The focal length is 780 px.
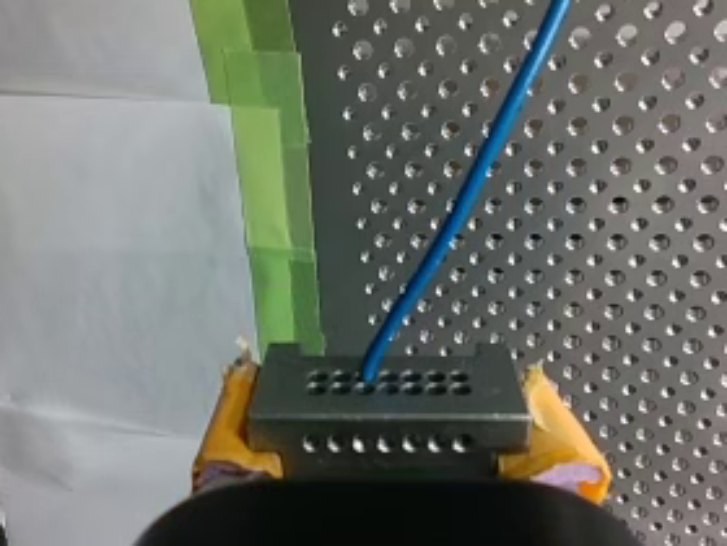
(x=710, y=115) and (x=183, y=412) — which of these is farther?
(x=183, y=412)

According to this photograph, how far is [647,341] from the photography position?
0.42 metres

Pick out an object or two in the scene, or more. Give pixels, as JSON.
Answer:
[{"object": "connector", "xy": [388, 401]}]

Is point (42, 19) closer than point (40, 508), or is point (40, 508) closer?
point (42, 19)

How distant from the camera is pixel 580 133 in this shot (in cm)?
37.1

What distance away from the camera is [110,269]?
0.49m

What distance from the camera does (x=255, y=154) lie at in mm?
415

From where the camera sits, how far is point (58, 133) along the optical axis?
1.451 feet

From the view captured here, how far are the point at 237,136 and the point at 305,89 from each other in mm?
47

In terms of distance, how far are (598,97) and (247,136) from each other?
17.6 cm

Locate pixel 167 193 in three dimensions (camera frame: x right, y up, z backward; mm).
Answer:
(-111, 45, -444)

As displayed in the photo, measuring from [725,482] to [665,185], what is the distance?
18.8cm

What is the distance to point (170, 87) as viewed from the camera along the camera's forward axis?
409 mm

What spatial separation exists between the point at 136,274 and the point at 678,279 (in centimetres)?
31.2

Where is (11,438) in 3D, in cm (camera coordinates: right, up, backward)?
(-27.4, -12.8, -61.4)

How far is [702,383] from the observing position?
1.370ft

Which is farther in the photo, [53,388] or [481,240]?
[53,388]

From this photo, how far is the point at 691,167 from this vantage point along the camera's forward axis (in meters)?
0.36
